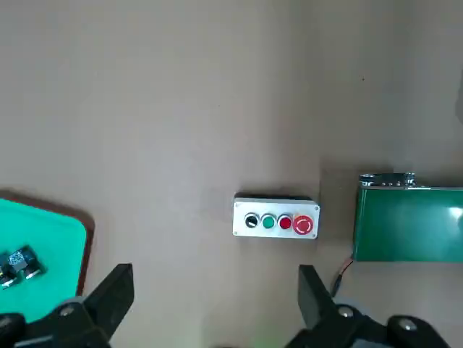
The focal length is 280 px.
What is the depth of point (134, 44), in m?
0.564
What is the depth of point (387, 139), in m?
0.590
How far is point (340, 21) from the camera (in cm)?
54.9
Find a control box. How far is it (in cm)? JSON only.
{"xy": [259, 217], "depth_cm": 55.6}
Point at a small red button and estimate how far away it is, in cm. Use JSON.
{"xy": [302, 225], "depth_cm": 54.3}
